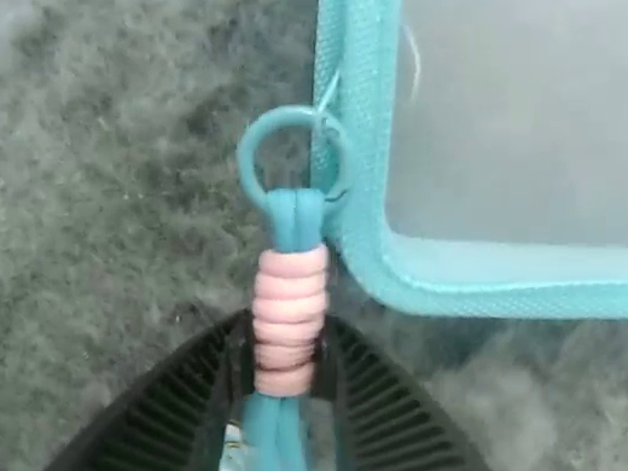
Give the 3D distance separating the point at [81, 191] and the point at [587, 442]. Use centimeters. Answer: 15.0 cm
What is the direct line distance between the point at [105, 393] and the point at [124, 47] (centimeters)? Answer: 8.5 cm
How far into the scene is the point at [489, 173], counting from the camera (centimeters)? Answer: 13.6 cm
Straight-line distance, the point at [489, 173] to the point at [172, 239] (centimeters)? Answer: 8.0 cm
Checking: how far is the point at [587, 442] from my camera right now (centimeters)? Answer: 15.2 cm
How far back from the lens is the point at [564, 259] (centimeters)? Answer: 13.7 cm
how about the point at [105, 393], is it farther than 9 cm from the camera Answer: yes
